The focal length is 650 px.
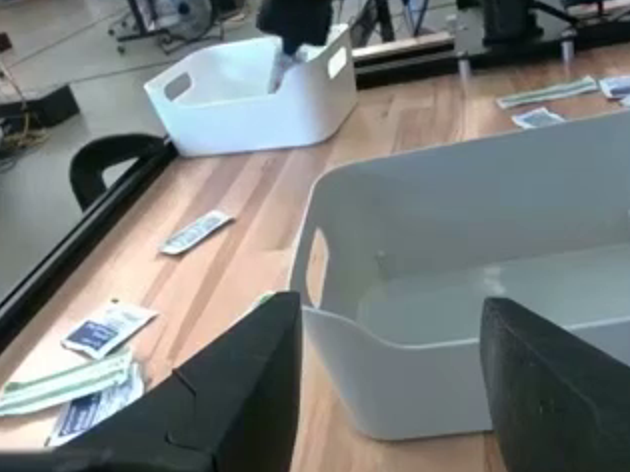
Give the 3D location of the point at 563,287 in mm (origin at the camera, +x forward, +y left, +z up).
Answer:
(352, -137, -28)

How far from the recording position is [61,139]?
3.619 m

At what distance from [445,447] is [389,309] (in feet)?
0.347

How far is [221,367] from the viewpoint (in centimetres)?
7.7

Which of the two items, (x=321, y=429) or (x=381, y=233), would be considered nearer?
(x=321, y=429)

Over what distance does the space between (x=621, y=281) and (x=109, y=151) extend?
0.516 m

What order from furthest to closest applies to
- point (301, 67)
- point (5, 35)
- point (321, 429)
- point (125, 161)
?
point (5, 35)
point (125, 161)
point (301, 67)
point (321, 429)

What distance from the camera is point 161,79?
0.708 meters

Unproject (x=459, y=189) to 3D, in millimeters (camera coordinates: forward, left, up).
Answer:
(364, -82, 27)

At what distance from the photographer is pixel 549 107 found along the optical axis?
56.9cm

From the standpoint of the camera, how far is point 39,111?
358.7cm

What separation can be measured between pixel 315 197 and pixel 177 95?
42.9cm

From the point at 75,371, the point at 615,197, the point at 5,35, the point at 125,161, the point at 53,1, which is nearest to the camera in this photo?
the point at 615,197

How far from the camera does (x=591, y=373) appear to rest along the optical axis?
0.076 meters

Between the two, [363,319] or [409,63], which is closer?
[363,319]

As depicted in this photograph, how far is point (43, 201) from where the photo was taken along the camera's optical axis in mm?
3137

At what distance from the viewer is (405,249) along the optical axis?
38.8cm

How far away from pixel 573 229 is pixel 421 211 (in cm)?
8.7

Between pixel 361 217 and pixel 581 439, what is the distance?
0.307m

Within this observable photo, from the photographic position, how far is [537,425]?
8.4cm

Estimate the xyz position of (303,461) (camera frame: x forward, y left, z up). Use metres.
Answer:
(0.304, 0.005, -0.105)

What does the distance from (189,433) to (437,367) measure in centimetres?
20.9

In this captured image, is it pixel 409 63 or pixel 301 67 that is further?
pixel 409 63
